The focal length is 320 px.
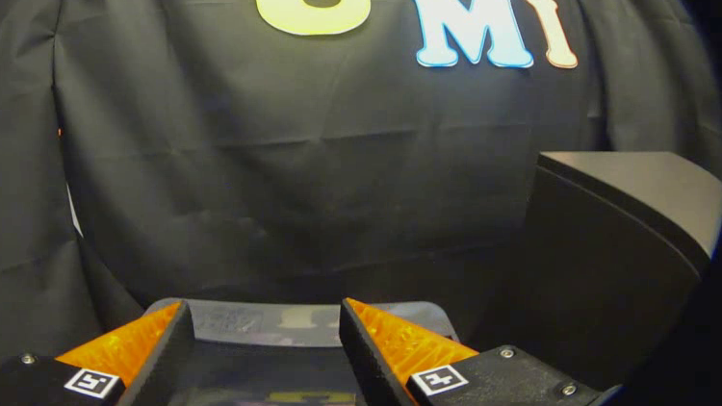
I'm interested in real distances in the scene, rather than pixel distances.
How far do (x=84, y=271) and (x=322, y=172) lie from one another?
2.085ft

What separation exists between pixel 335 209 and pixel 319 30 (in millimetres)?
498

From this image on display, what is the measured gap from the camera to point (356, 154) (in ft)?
2.45

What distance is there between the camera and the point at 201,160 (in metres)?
0.62

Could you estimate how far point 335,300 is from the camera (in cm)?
87.2

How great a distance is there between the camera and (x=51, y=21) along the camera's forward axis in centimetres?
31.0

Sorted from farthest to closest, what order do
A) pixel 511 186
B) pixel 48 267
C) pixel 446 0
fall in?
pixel 511 186 → pixel 446 0 → pixel 48 267

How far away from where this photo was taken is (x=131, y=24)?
44.1 cm

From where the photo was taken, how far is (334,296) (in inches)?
34.11

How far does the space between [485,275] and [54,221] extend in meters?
1.19

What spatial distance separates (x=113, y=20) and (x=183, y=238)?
0.62 metres

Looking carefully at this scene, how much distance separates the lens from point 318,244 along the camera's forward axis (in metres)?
0.80

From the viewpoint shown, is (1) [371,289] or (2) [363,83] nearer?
(2) [363,83]

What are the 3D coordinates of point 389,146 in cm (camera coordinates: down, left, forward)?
(-15.5, -7.4, 76.6)

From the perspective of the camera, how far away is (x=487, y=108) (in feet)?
2.56

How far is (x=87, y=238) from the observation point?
1.744ft

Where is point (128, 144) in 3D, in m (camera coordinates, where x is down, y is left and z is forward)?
(-0.138, 0.487, 0.526)

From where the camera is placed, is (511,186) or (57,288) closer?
(57,288)

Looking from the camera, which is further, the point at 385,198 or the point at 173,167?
the point at 385,198

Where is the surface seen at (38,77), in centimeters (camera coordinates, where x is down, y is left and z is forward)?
(-28.8, 62.9, 32.7)

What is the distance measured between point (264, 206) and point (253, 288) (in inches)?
10.40

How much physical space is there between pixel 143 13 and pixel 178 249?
2.147ft

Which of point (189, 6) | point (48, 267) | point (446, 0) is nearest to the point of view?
point (48, 267)
